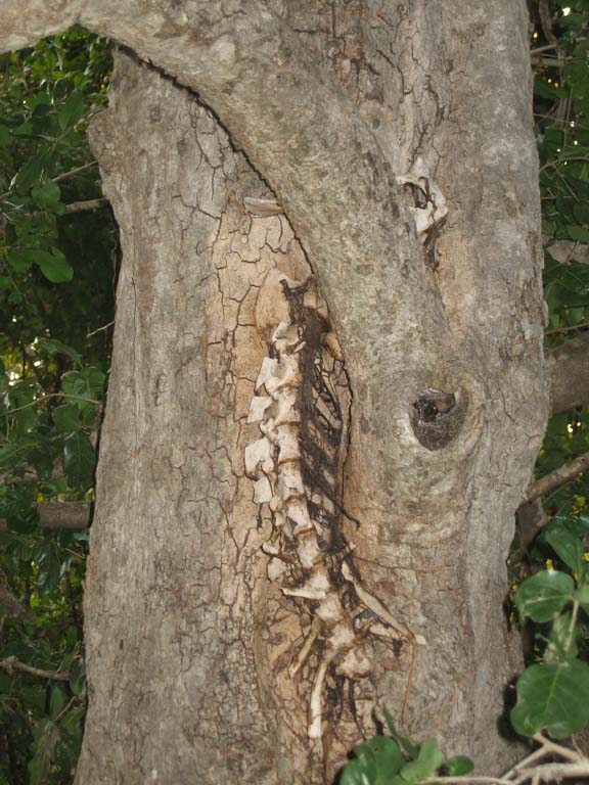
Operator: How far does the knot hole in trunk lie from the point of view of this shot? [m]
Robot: Around 1.17 meters.
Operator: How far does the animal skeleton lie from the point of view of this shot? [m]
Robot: Around 1.24 meters.
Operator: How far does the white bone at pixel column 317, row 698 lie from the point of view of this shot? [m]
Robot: Around 1.21 meters.
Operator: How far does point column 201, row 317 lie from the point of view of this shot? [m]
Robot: Around 1.28 meters.
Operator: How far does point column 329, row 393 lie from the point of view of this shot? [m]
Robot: Around 1.28 meters.
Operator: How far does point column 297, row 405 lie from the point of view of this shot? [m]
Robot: Around 1.24 meters.
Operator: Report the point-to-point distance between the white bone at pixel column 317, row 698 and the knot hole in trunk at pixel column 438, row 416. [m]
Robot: Roughly 0.30 meters.
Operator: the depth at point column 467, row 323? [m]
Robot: Roughly 1.27 meters.
